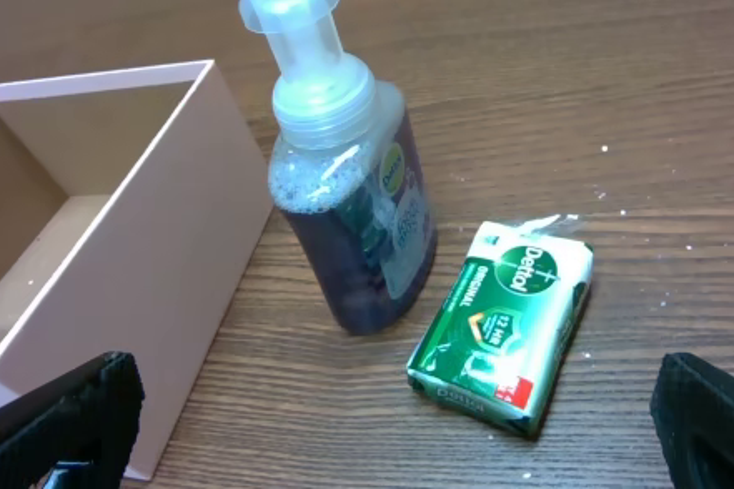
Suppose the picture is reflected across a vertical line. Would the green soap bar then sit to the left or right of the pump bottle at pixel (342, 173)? Left
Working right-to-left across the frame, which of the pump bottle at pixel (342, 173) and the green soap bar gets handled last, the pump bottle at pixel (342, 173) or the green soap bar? The pump bottle
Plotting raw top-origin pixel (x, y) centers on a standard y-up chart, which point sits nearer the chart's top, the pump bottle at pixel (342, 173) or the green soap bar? The green soap bar
